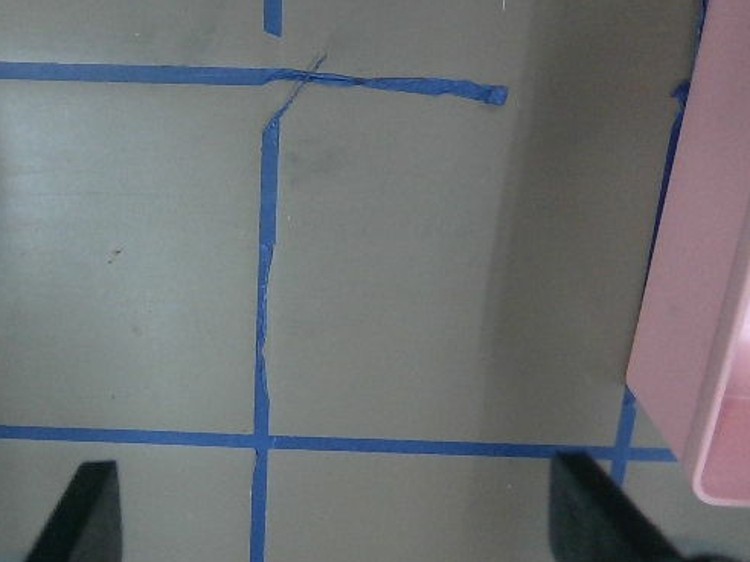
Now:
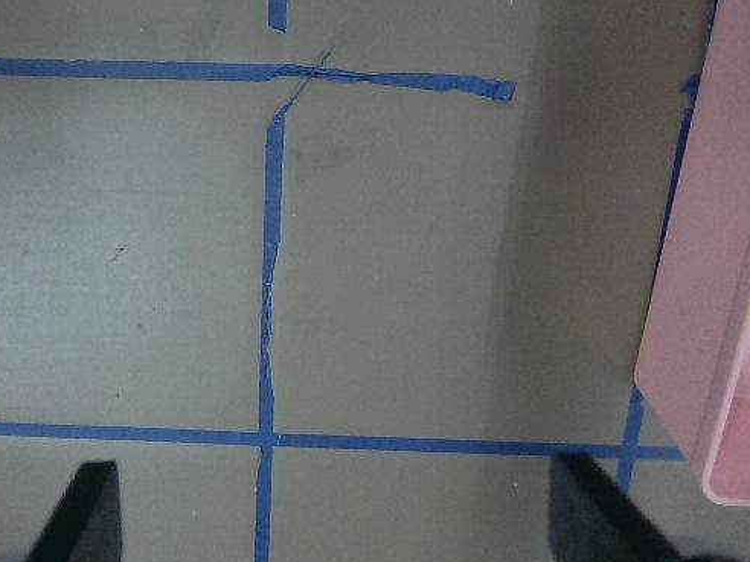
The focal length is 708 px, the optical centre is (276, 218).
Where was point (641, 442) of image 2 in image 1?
[632, 444]
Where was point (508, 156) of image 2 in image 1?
[501, 159]
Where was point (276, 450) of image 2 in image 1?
[272, 452]
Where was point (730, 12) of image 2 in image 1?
[720, 18]
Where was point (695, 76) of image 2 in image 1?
[685, 81]
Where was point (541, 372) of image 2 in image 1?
[535, 374]
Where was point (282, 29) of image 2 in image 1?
[277, 34]
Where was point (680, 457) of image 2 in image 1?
[672, 458]
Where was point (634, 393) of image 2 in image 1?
[627, 395]
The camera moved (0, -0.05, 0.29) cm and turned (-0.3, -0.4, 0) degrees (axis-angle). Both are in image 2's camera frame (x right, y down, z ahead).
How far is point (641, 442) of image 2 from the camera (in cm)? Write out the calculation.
Same point in image 1: (632, 444)
Lens distortion: small
Without the rotation = (632, 444) rotated by (0.3, 0.4, 0) degrees = (638, 441)
Shift in x = 638 - 641 = -3 px, too small to triangulate
Depth ~ 45.6 cm
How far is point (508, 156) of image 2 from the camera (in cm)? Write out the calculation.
Same point in image 1: (501, 159)
Lens distortion: small
Without the rotation = (501, 159) rotated by (0.3, 0.4, 0) degrees = (507, 155)
Shift in x = 507 - 508 = -1 px, too small to triangulate
Depth ~ 41.2 cm
